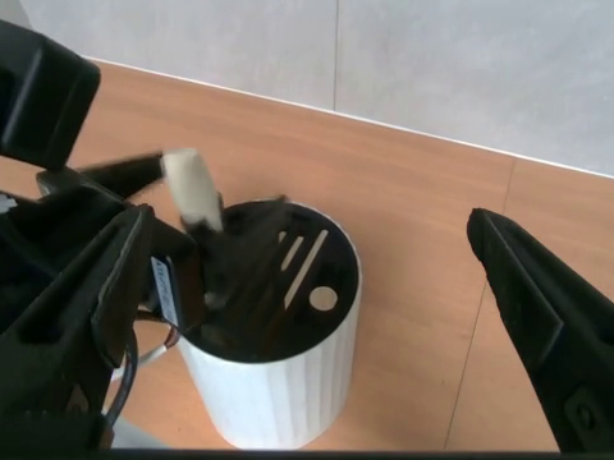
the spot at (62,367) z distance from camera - 7.1 centimetres
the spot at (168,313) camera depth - 24.9 centimetres
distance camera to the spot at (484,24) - 53.4 centimetres
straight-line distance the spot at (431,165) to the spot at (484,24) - 20.1 centimetres
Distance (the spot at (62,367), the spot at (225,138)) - 69.2 centimetres
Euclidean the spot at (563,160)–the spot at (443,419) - 42.9 centimetres
